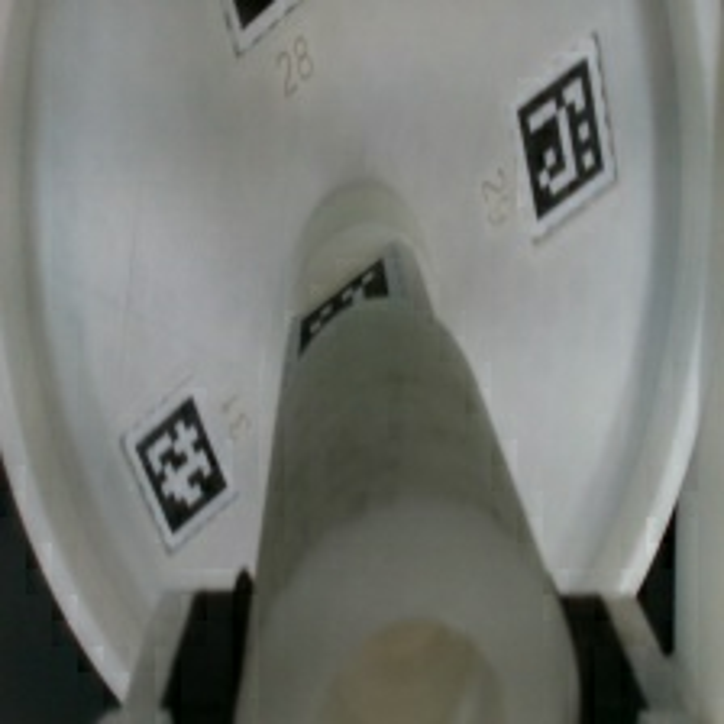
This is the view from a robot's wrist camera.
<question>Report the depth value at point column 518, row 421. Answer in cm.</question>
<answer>16.2</answer>
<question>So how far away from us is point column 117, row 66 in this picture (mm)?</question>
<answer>131</answer>
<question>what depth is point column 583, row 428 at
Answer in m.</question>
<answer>0.164</answer>
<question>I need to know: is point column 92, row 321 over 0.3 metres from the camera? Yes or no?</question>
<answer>no</answer>
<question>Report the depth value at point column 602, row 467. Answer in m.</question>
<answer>0.166</answer>
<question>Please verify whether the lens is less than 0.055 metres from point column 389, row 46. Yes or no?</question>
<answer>no</answer>
